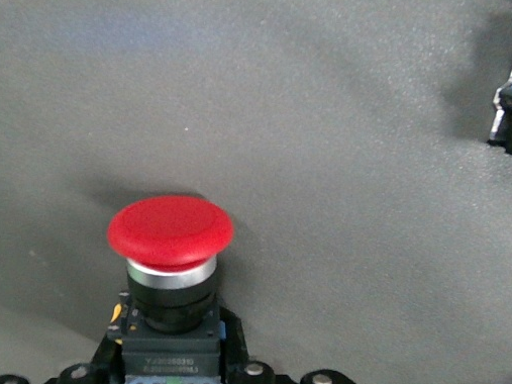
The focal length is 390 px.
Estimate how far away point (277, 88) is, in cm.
12.3
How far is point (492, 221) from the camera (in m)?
0.13
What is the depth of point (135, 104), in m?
0.13
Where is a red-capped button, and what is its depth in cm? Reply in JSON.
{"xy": [171, 232], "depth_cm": 12.1}
